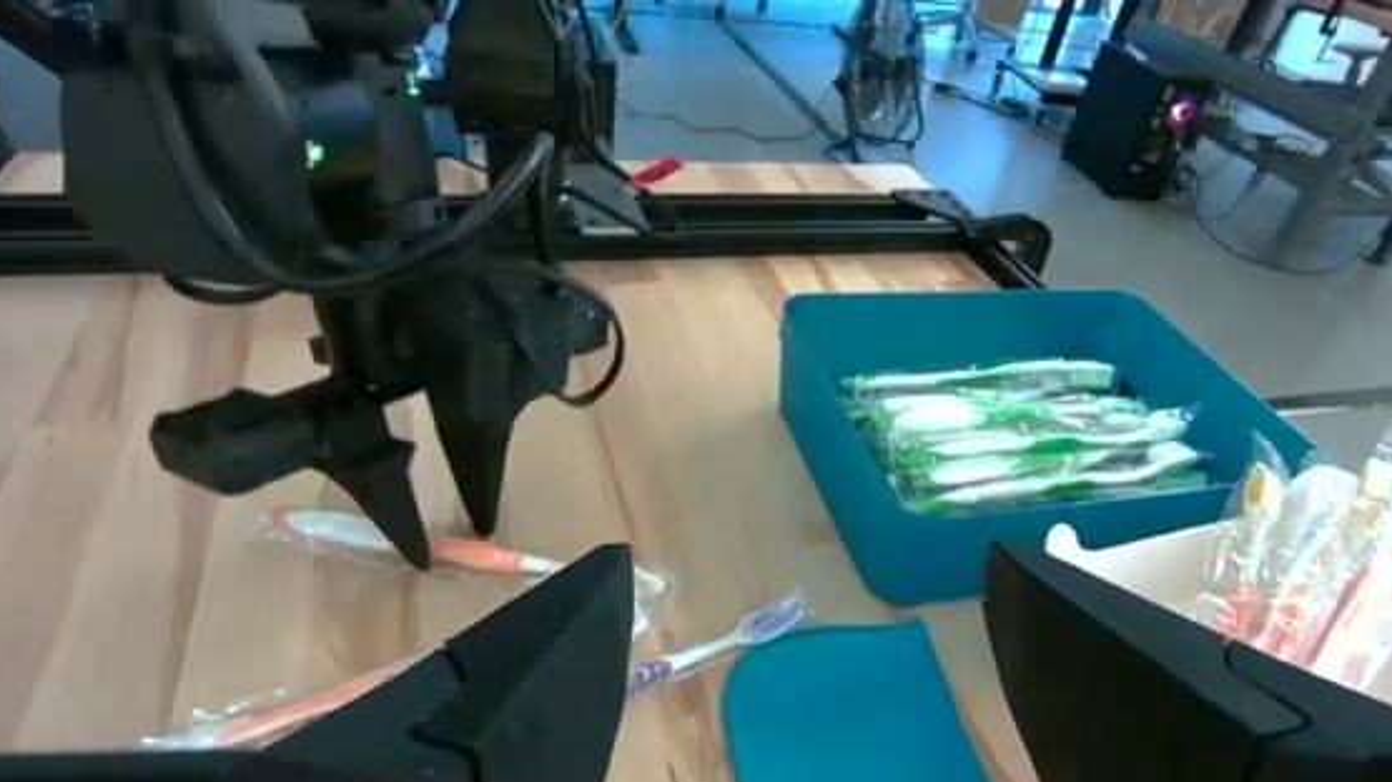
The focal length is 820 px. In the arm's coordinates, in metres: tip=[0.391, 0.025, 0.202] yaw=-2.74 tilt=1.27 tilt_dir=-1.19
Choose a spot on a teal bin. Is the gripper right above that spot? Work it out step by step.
Teal bin: pixel (1007, 452)
Where the gripper would land: below the image
Offset right in the image ≈ 0.142 m
Offset up in the image ≈ 0.274 m
Image right, in the arm's axes = (cos(yaw), sin(yaw)) = (cos(-2.74), sin(-2.74)) = (-0.920, -0.391)
Image up, in the arm's axes = (-sin(yaw), cos(yaw)) = (0.391, -0.920)
Move = offset right × image right + offset up × image up = 0.142 × (-0.920, -0.391) + 0.274 × (0.391, -0.920) = (-0.024, -0.308) m
New position = tip + move = (0.391, 0.025) + (-0.024, -0.308) = (0.367, -0.283) m
Distance to move = √((-0.024)² + (-0.308)²) = 0.309 m
Lined up (within 0.02 m)? 0.309 ≥ 0.02, so no
